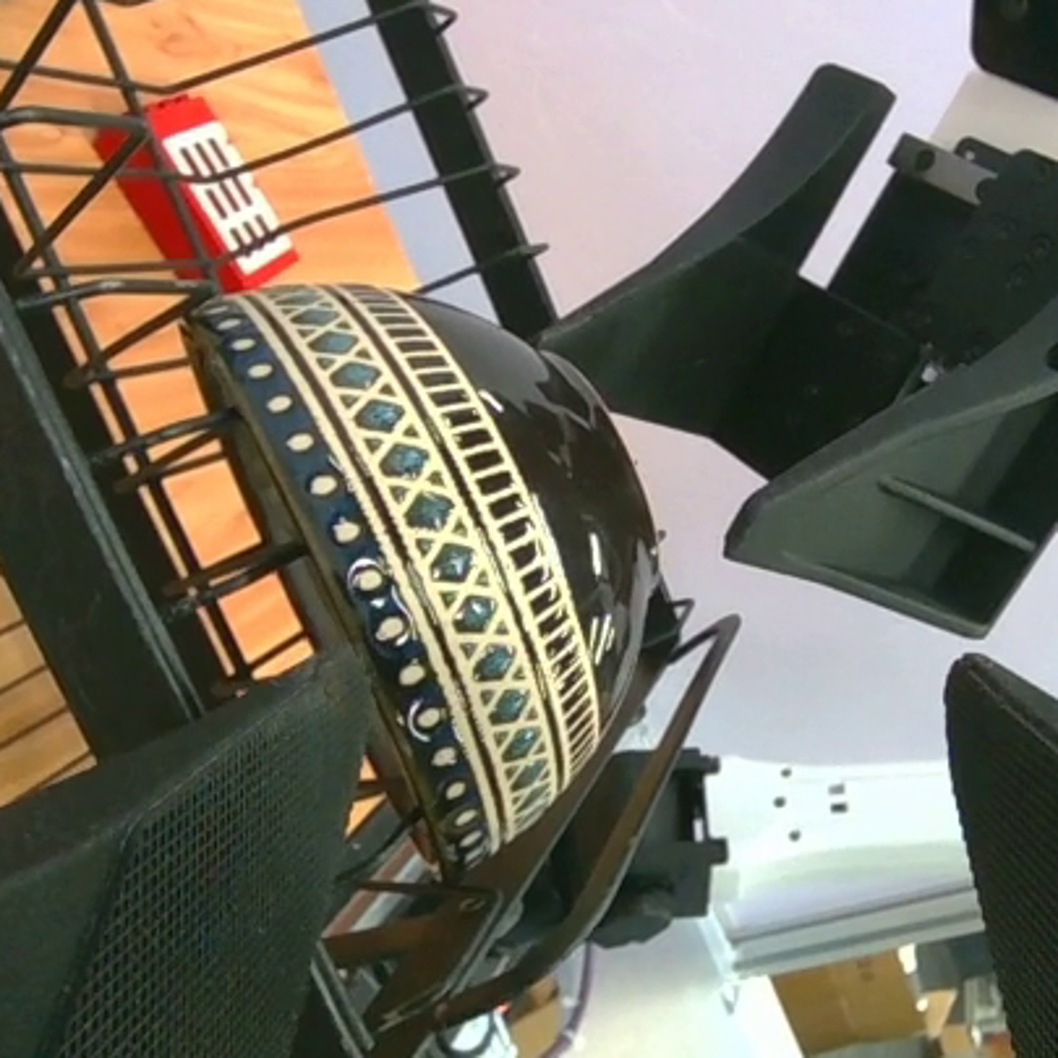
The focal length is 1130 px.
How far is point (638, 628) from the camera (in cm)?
20.3
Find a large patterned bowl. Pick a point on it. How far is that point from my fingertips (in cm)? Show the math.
Where the fingertips would meet: at (649, 661), depth ≈ 14.9 cm
Large patterned bowl: at (429, 442), depth ≈ 16.6 cm
Forward = object depth − fingertip depth = 16.6 − 14.9 = 1.7 cm
Right of the fingertips ≈ -3.2 cm
Down from the fingertips ≈ -3.0 cm
Straight-line distance = √(forward² + right² + down²) = √(1.7² + (-3.2)² + (-3.0)²) = 4.7 cm
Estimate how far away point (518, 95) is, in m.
0.83
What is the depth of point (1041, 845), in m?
0.11
